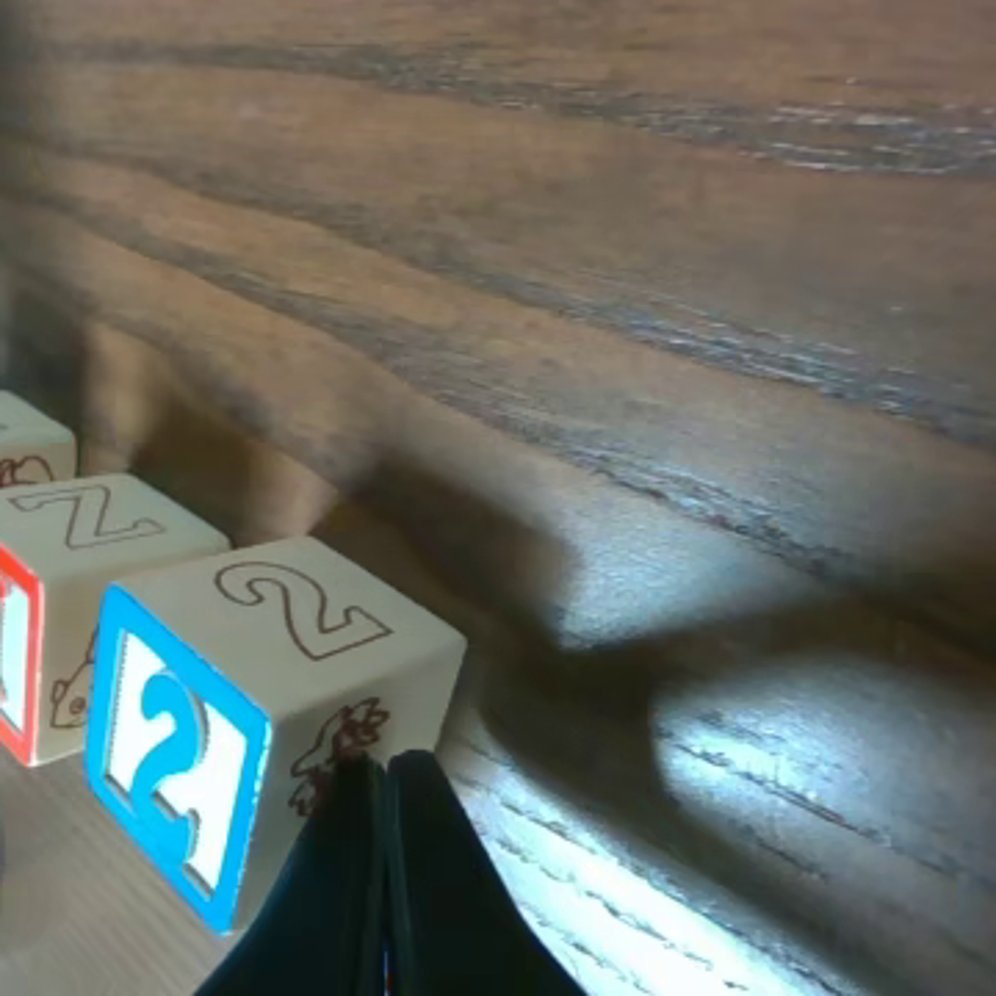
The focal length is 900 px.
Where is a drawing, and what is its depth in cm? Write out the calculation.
Pixel: (347, 734)
Edge pixels: (291, 799), (377, 702)
Size in pixels = sqrt((377 - 291)^2 + (799 - 702)^2) = 130 px
Actual size ≈ 1.3 cm
Depth = focal length * actual size / size in pixels = 900 * 1.3 / 130 = 9.0 cm
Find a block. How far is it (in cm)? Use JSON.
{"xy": [280, 668], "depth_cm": 9.0}
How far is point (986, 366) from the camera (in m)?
0.066
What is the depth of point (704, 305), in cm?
8.0
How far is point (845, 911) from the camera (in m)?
0.079
